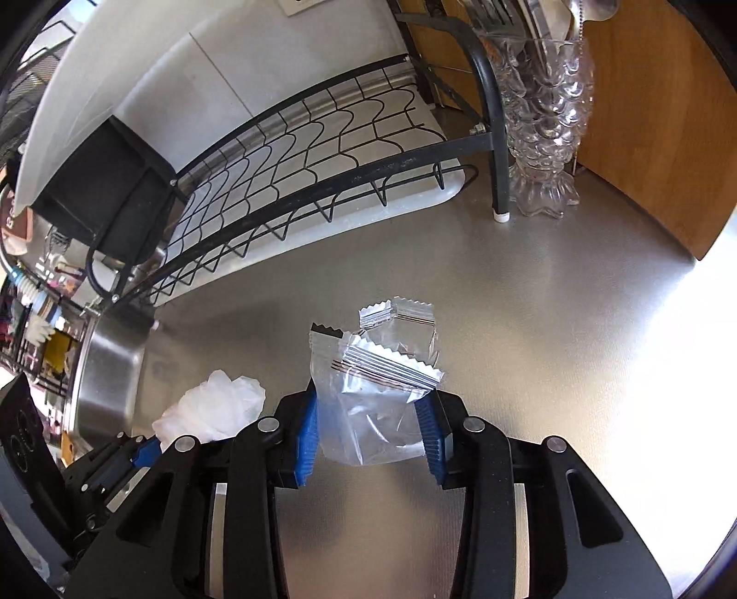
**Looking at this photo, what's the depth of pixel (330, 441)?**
10.7 cm.

